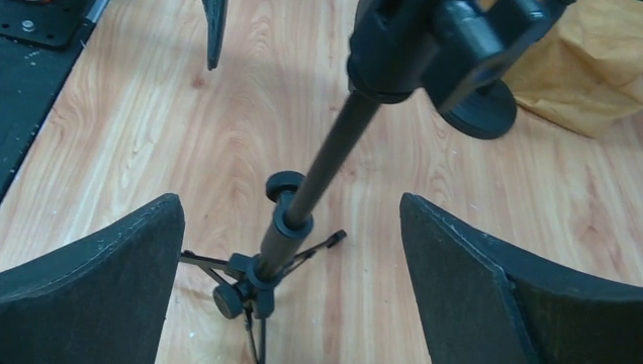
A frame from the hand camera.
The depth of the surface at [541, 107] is 53.1 cm.
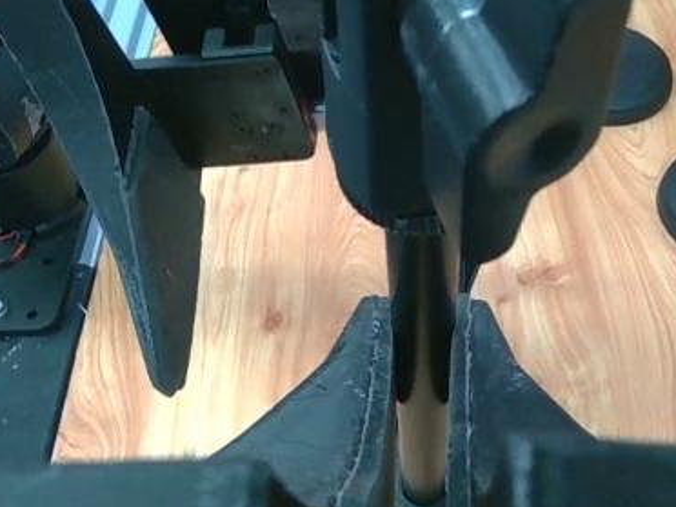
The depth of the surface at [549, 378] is 44.2 cm.
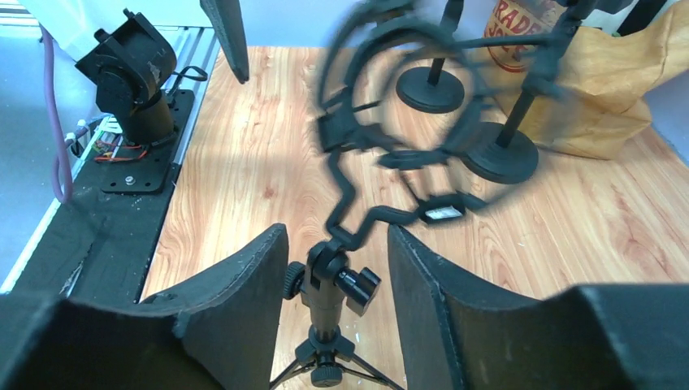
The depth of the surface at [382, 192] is 43.8 cm.
